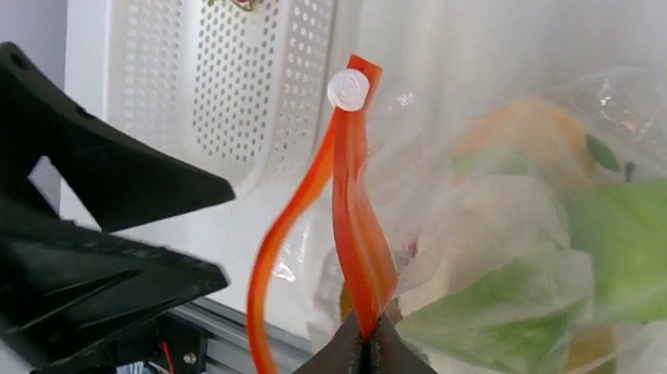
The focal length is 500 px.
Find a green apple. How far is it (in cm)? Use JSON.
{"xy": [652, 235], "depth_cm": 29.3}
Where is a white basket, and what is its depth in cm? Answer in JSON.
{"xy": [216, 84], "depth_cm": 54.4}
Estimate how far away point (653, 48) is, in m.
0.326
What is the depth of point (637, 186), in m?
0.308
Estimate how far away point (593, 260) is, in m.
0.297
